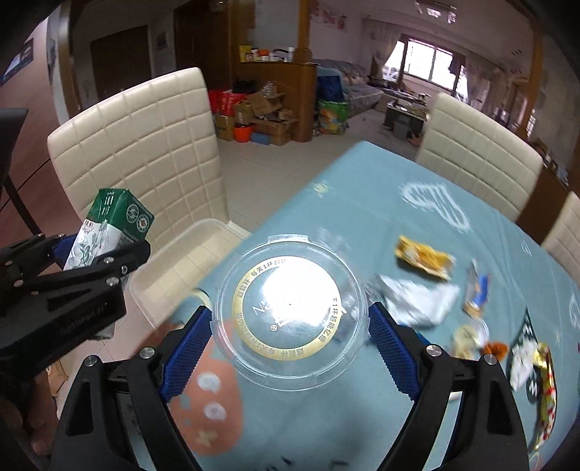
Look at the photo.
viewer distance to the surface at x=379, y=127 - 279.2cm.
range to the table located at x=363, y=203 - 33.9cm.
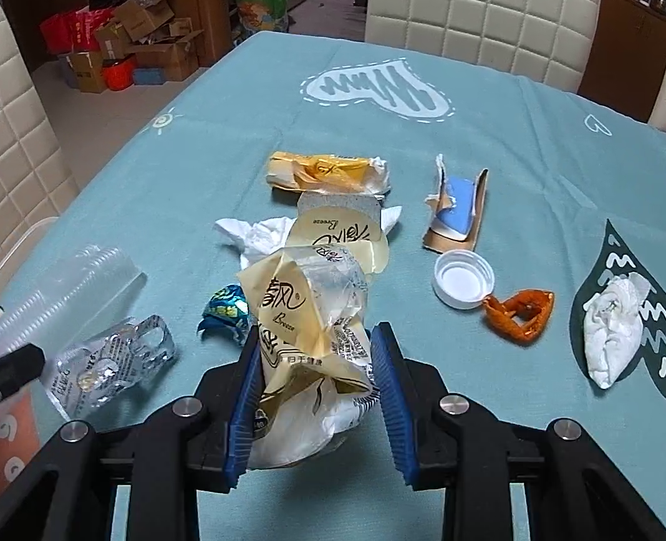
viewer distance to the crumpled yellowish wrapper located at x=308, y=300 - 11.5cm.
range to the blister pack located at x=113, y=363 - 16.2cm.
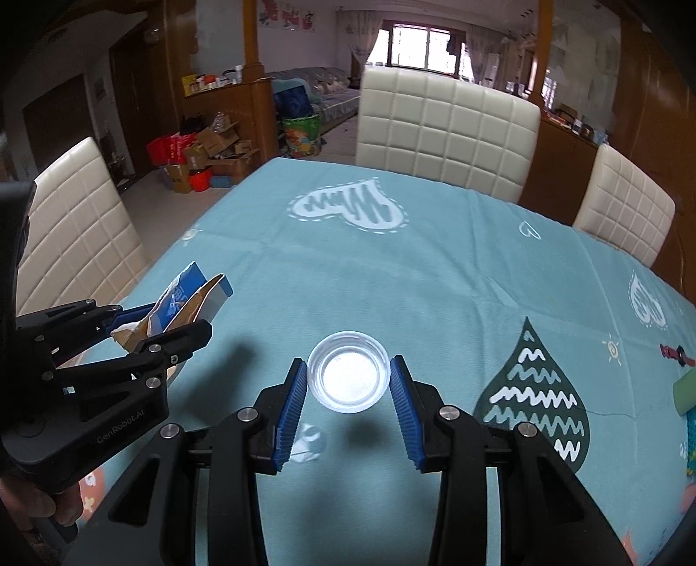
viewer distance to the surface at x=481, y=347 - 22.4cm.
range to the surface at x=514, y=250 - 31.7cm.
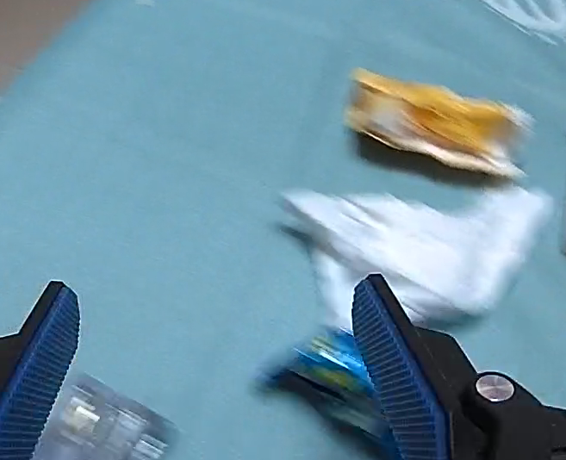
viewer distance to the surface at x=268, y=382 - 18.8cm.
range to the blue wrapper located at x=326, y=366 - 16.0cm.
